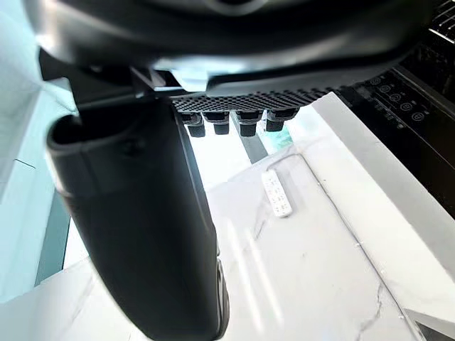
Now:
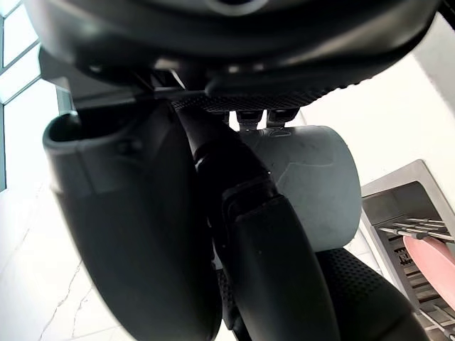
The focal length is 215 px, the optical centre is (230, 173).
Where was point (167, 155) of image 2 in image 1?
on the gripper
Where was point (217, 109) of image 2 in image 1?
on the gripper
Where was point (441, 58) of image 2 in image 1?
[444, 230]
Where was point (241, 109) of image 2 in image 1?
on the gripper
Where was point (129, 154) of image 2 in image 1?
on the gripper
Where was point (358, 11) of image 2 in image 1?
on the gripper
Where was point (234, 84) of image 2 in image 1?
on the gripper
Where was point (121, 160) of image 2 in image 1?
on the gripper
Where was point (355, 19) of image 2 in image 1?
on the gripper
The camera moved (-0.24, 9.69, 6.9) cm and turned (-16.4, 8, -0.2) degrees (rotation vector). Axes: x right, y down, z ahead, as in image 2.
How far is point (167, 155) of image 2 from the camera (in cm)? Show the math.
Match in image 1: it moves with the camera, so can't triangulate
Estimated depth ~ 5.6 cm
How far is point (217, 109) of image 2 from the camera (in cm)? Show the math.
Match in image 1: it moves with the camera, so can't triangulate
Estimated depth ~ 8.4 cm
